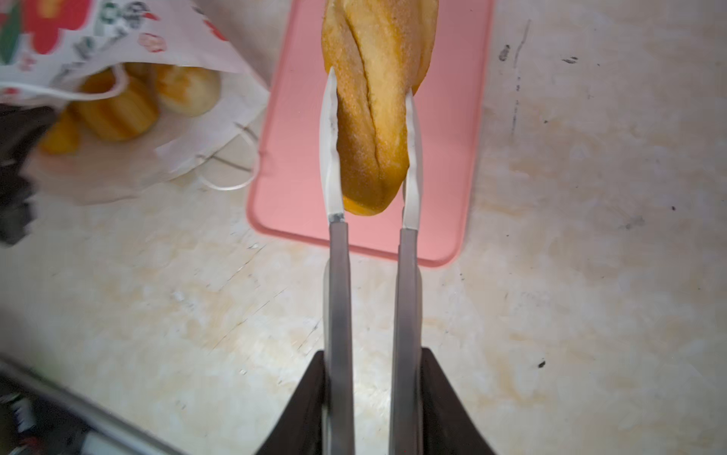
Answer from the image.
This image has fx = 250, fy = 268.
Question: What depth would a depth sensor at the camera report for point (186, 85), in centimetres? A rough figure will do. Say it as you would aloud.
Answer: thirty-three centimetres

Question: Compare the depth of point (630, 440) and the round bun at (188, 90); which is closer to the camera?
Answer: point (630, 440)

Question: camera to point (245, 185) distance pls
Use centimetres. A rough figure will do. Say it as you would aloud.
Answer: thirty-four centimetres

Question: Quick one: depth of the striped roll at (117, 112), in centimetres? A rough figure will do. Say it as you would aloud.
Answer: thirty-two centimetres

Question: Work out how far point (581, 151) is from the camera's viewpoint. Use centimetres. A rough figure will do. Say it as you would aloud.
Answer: twenty-nine centimetres

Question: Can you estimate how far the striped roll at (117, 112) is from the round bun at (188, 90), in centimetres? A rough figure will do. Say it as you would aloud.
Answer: nine centimetres

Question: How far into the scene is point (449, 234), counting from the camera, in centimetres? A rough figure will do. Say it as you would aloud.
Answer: twenty-nine centimetres

